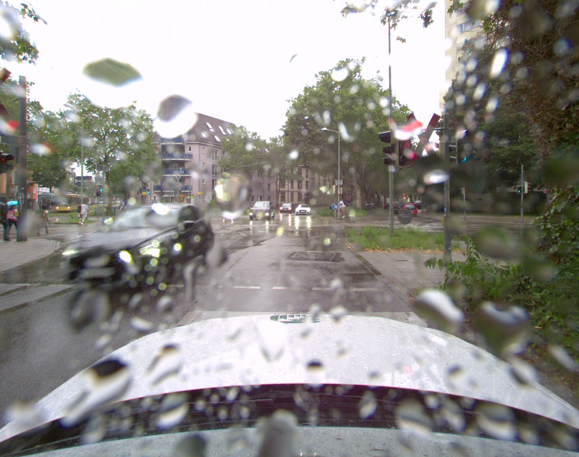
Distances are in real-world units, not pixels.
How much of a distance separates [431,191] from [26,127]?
4098cm

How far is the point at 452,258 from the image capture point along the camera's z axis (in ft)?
24.0

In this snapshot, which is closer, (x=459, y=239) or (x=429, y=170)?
(x=429, y=170)

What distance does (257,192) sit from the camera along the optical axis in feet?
219

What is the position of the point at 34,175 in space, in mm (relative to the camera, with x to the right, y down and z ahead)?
(-6975, -1451, 8241)

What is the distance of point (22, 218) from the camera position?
12482 mm

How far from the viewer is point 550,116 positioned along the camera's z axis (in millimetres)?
26705

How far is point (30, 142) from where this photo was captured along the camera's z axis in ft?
25.8

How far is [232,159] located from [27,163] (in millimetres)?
45394

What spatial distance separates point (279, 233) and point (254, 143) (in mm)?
45559

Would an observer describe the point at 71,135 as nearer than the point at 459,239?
No

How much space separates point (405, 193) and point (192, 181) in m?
50.5

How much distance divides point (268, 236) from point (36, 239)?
998 centimetres

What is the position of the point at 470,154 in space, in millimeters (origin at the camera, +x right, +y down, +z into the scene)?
(4006, -1622, 6588)

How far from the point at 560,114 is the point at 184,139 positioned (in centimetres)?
5042

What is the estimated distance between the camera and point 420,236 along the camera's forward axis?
35.8ft

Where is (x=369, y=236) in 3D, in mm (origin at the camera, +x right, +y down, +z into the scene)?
(2610, 246, 10052)

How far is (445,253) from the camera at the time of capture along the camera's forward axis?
8704 millimetres

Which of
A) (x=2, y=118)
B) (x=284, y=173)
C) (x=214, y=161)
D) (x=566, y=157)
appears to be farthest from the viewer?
(x=284, y=173)

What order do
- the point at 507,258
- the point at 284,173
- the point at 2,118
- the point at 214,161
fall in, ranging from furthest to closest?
1. the point at 284,173
2. the point at 214,161
3. the point at 2,118
4. the point at 507,258

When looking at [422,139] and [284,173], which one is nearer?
[422,139]

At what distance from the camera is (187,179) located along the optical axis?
174ft

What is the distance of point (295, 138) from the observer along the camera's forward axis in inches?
1438
